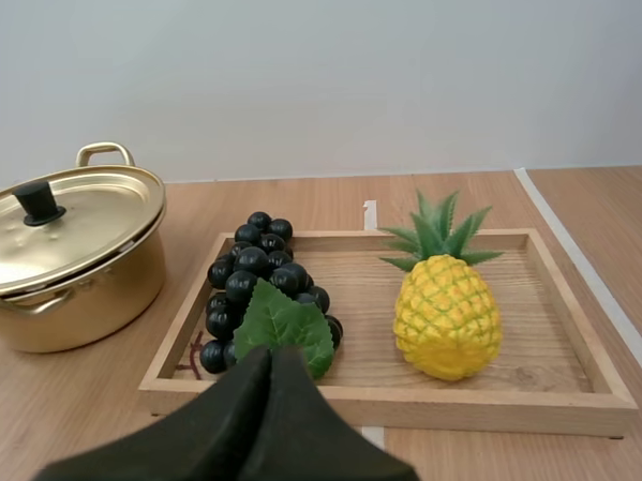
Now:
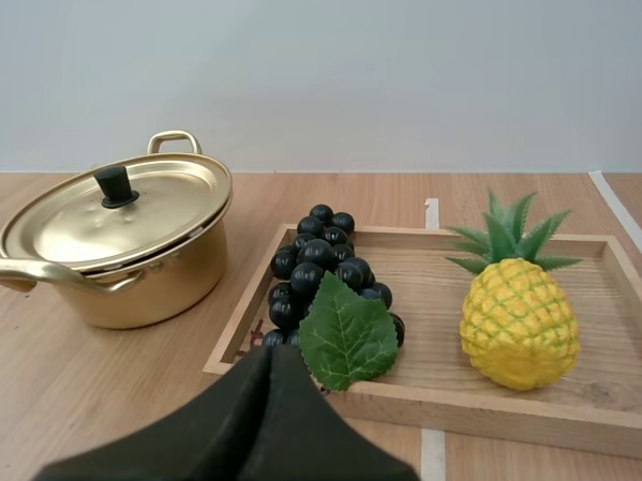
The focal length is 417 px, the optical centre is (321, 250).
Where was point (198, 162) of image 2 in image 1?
[130, 174]
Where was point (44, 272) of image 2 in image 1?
out of view
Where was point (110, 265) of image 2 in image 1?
[33, 285]
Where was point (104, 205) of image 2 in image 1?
[26, 222]
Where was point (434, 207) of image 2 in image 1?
[372, 209]
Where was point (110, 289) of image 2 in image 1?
[35, 312]
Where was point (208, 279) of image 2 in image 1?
[145, 293]
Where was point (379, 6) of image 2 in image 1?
[307, 15]
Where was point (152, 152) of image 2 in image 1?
[81, 165]
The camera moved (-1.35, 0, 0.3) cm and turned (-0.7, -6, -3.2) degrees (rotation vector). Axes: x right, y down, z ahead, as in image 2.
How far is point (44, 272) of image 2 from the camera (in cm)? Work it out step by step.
In image 1: out of view, so can't triangulate
Estimated depth ≈ 23.1 cm
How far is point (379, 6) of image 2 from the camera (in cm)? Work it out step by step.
In image 1: (307, 15)
Lens distortion: small
Corrected for the turn = (307, 15) rotated by (0.7, 6, 3.2) degrees = (364, 8)
Disparity in x = 364 − 379 = -15 px
Pixels from centre = 364 − 321 = 43 px
Depth = (focal length × move right − pixels from centre × move ahead) / disparity = (417 × (-1.35) − 43 × 0.3) / (-15) = (-562.95 − 12.9) / (-15) = -575.85 / (-15) = 38.4 cm
